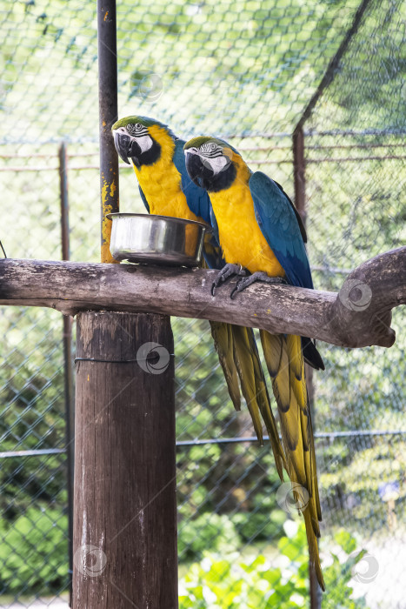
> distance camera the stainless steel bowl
1.43 m
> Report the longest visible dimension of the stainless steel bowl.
0.15 m
